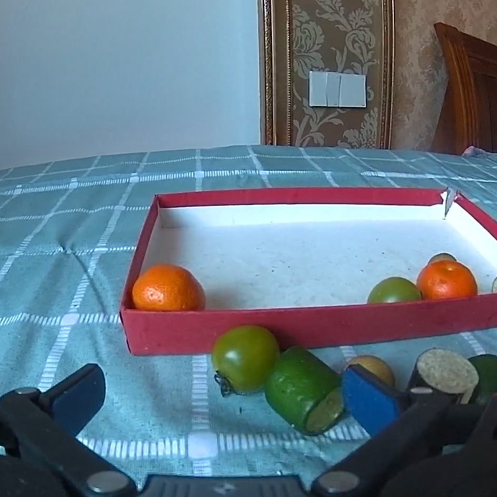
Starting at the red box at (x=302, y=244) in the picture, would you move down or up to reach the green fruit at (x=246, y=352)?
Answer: down
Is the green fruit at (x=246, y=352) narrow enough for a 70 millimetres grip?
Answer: yes
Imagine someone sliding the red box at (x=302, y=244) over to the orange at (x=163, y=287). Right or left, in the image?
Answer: left
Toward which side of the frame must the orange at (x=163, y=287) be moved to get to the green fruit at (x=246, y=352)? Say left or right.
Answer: right
